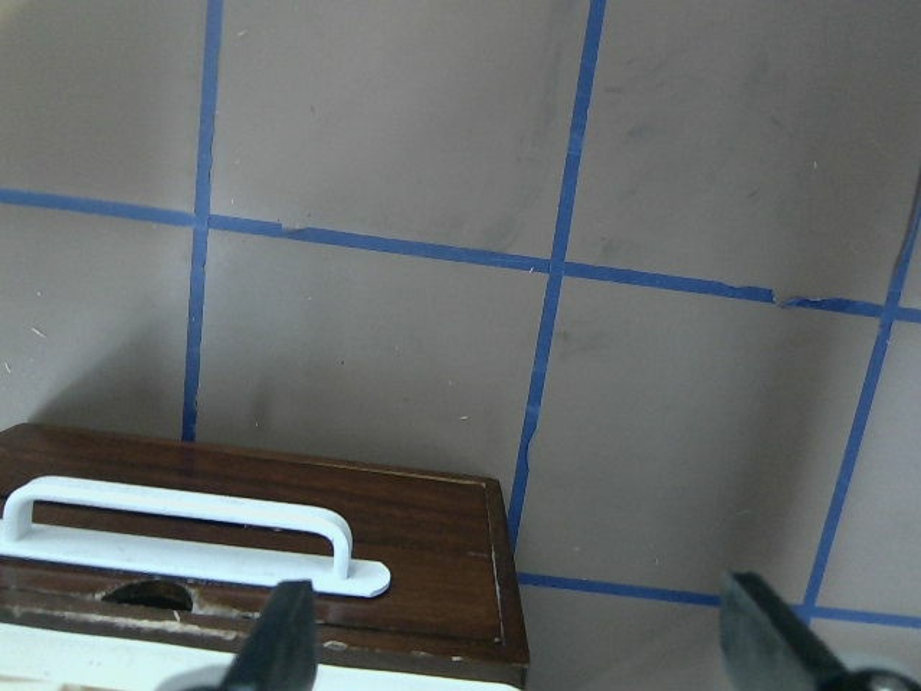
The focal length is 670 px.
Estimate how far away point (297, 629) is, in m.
0.131
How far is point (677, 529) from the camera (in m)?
0.497
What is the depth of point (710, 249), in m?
0.455
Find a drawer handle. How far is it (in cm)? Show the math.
Location: (337, 575)
Edge pixels: (192, 576), (201, 493)
Span in pixels = sqrt((201 - 192)^2 + (576 - 493)^2) = 83 px
Physical span: about 3.9 cm
Depth = focal length * physical span / span in pixels = 670 * 3.9 / 83 = 31.5 cm
